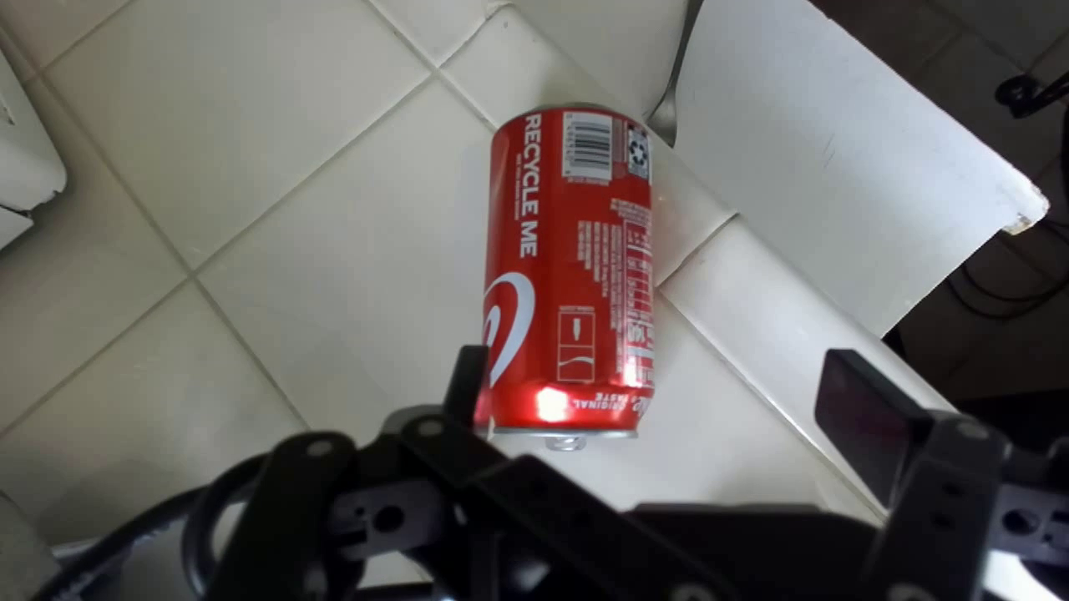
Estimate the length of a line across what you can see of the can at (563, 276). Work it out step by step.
True size ≈ 6.2 cm
Endpoints: (485, 271), (652, 282)
Apparent size = √((652 − 485)² + (282 − 271)²) = 167 px
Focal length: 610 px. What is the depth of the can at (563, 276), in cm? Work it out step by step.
Distance from the camera = focal length × true size ÷ apparent size = 610 × 6.2 ÷ 167 = 22.6 cm
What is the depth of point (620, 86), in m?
0.393
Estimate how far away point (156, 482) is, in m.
0.277
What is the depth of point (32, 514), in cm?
28.1
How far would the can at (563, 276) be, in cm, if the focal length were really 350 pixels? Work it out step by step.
Distance from the camera = focal length × true size ÷ apparent size = 350 × 6.2 ÷ 167 = 13.0 cm
